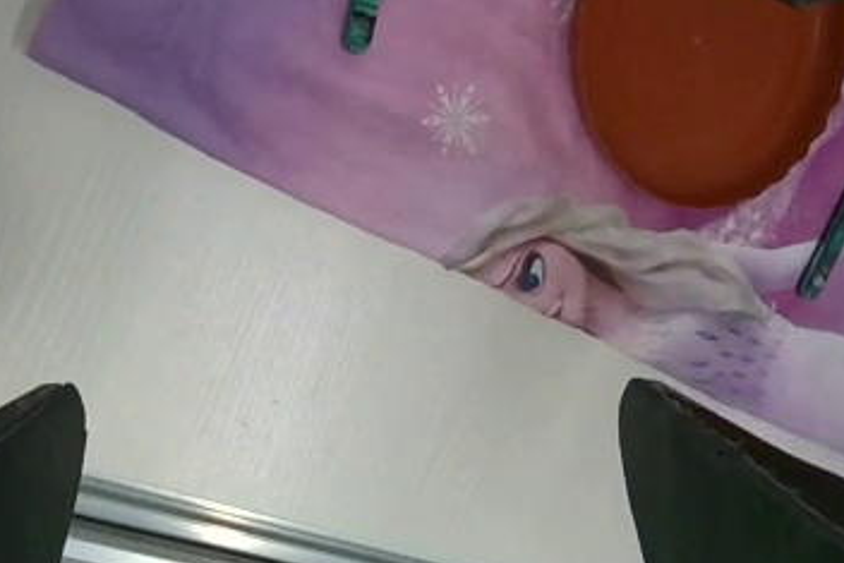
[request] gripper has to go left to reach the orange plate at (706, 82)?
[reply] Nope.
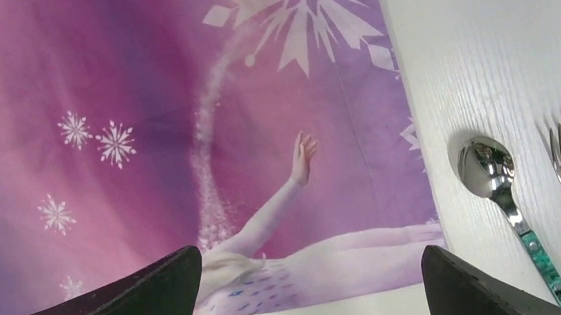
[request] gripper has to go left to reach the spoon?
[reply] Nope.
